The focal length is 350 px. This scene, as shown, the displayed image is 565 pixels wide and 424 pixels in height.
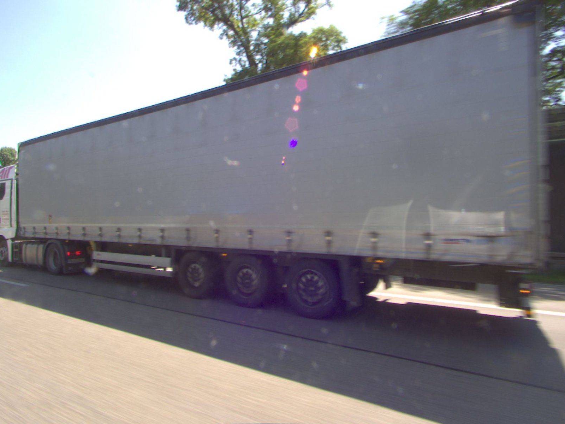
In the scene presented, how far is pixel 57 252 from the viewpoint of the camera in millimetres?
9808

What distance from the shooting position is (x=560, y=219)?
13.1 ft

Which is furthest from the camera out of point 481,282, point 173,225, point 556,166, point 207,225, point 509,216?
point 173,225

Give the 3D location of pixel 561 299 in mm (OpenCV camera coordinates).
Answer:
(5814, 1761, 7526)

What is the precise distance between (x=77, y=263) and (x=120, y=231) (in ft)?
8.39

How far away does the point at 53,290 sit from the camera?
25.0 feet

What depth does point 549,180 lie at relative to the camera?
13.3ft

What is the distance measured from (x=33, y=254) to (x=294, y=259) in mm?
9193

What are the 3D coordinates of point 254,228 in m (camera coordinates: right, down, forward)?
(-0.50, 0.28, 6.02)

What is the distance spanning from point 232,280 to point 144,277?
169 inches

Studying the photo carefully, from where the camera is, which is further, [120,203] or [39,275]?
[39,275]

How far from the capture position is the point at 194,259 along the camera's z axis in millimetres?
7263

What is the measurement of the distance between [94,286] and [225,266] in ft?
13.2

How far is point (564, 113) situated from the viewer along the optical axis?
3.98 meters

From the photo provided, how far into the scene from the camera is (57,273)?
31.6 ft

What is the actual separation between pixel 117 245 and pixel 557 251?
9.09m

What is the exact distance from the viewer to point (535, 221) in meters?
4.08

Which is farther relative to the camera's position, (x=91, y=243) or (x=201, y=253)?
(x=91, y=243)

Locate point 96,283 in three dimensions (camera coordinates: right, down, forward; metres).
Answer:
(-4.73, 1.75, 8.54)

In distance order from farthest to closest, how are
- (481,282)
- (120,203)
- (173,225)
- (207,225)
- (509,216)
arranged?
1. (120,203)
2. (173,225)
3. (207,225)
4. (481,282)
5. (509,216)

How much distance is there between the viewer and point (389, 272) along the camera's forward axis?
529 centimetres

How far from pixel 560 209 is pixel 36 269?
44.0 feet

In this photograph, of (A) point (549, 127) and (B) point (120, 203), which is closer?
(A) point (549, 127)
